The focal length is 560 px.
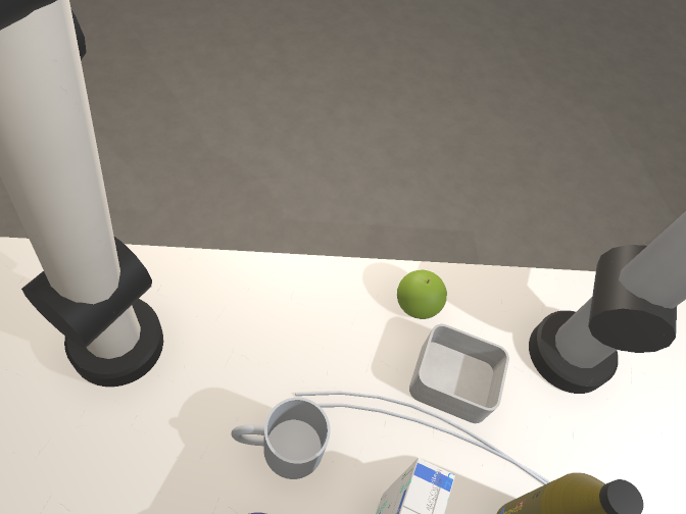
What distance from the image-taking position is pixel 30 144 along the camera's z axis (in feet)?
1.064

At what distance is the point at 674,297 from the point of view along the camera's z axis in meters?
0.574

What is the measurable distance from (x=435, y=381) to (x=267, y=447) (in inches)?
9.65

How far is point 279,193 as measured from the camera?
187.1cm

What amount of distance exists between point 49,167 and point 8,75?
0.079 meters

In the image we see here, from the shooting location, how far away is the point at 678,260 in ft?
1.775

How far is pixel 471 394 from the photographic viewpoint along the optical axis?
2.376 feet

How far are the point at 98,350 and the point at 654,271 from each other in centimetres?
60.3

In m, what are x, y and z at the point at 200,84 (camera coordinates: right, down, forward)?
(-0.545, -0.661, 2.114)

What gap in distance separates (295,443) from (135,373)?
208 millimetres

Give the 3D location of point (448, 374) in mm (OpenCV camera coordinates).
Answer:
(137, 154, 735)

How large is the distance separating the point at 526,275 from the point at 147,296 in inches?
21.49

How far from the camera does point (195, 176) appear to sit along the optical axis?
1863 mm

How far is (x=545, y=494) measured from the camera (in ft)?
1.763

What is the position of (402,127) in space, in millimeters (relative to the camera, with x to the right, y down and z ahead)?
(224, -489, 2121)

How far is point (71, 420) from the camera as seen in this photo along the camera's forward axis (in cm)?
64.2

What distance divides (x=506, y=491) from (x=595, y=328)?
8.57 inches

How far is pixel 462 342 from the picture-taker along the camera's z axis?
2.403 feet
